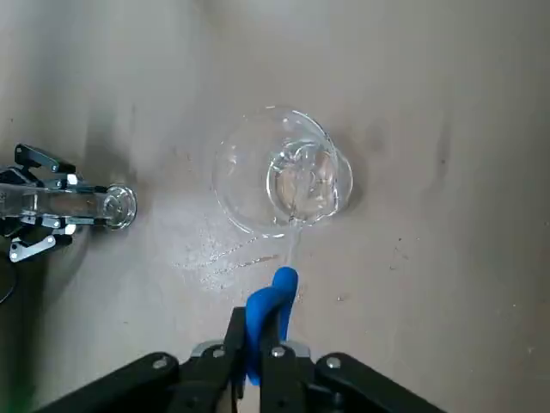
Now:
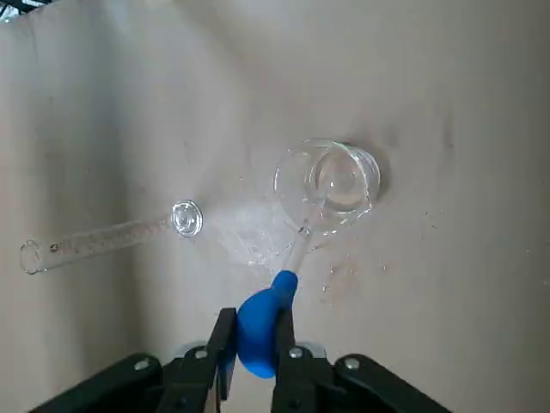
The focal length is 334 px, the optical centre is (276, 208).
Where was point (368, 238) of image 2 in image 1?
[325, 258]
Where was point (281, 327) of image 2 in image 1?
on the gripper
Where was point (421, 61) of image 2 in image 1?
[423, 58]
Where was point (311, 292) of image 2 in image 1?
hidden
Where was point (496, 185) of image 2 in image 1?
[487, 218]
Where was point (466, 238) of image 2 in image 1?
[442, 277]
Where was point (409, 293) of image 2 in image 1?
[363, 335]
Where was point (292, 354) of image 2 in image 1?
on the gripper
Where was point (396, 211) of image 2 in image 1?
[365, 230]
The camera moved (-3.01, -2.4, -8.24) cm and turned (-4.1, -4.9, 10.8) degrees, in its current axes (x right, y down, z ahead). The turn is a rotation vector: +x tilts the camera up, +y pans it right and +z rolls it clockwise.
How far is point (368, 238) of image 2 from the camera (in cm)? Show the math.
Same point in image 1: (325, 258)
Lens distortion: small
Without the rotation = (325, 258) rotated by (4.1, 4.9, -10.8) degrees = (360, 222)
Parallax in y = 222 - 238 = -16 px
Pixels from centre = 222 - 208 = 14 px
Depth = (focal length * move down - pixels from centre * move ahead) / parallax = (334 * (-2.4) - 14 * (-8.24)) / (-16) = (-801.6 - (-115.36)) / (-16) = -686.24 / (-16) = 42.9 cm
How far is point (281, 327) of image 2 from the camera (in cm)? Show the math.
Same point in image 1: it moves with the camera, so can't triangulate
Estimated depth: about 12.9 cm
